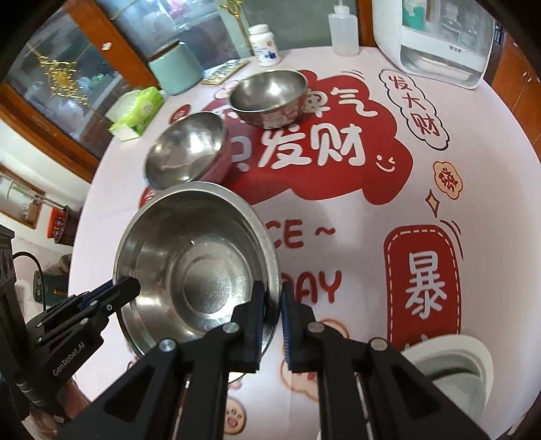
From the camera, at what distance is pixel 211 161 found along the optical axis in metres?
0.199

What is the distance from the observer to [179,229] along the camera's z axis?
0.172 m

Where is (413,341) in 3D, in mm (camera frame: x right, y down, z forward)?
(144, 110, 152)

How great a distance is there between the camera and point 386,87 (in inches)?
10.03

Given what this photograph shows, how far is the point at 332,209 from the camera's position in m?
0.216

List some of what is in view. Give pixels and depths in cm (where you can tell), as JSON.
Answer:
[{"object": "small steel bowl", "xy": [271, 94], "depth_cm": 25.2}, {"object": "pink-sided steel bowl", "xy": [190, 152], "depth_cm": 24.3}, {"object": "wide steel bowl", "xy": [199, 267], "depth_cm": 17.6}, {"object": "white-rimmed dish", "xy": [452, 368]}]

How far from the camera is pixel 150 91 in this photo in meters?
0.354

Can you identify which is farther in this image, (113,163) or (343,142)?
(113,163)

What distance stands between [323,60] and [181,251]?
1.467 feet

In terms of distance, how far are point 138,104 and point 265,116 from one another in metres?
0.372

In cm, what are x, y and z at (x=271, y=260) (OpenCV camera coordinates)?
(0.0, 1.5, 11.6)

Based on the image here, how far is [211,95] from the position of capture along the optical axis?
35.1 cm

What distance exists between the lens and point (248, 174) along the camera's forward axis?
0.843 feet

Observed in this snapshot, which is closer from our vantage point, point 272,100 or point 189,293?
point 189,293

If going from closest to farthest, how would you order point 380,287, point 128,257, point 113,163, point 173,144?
point 128,257 < point 380,287 < point 173,144 < point 113,163

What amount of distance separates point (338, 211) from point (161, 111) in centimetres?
47.5

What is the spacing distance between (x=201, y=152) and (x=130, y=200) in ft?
0.607

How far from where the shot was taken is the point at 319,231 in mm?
213
